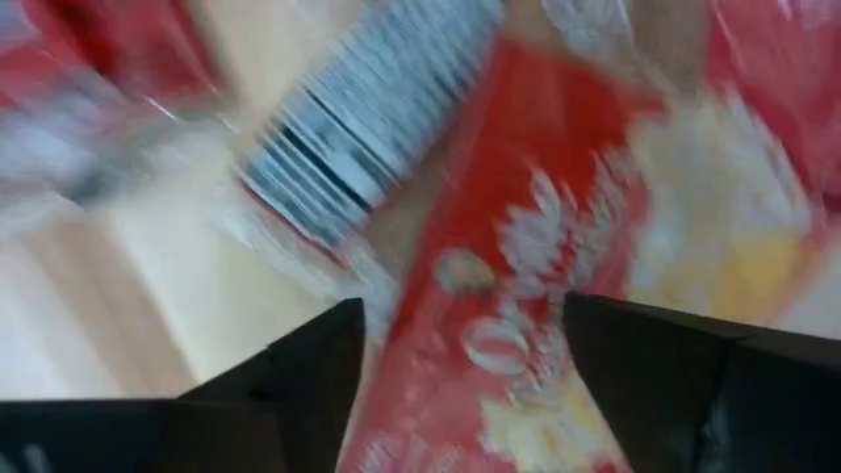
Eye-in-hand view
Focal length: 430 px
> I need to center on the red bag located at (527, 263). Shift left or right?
right
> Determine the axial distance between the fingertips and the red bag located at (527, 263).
3.4 cm
